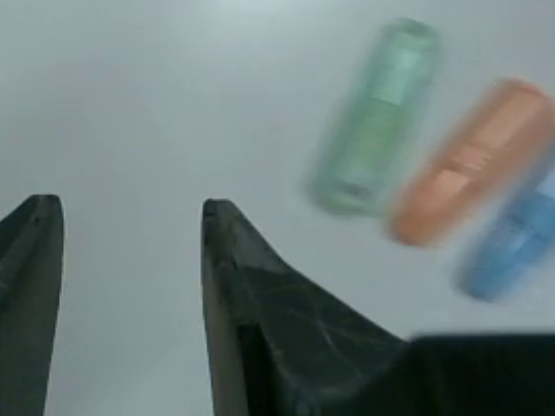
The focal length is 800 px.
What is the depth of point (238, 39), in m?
0.343
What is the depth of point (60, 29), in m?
0.344
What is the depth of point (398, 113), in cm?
33.8
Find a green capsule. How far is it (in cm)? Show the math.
Location: (355, 177)
Edges: (342, 211), (417, 23)
Apparent span = √((417 - 342)² + (211 - 23)²) = 202 px
Real span ≈ 8.7 cm
Distance from the camera = focal length × real span / apparent span = 800 × 8.7 / 202 = 34.5 cm
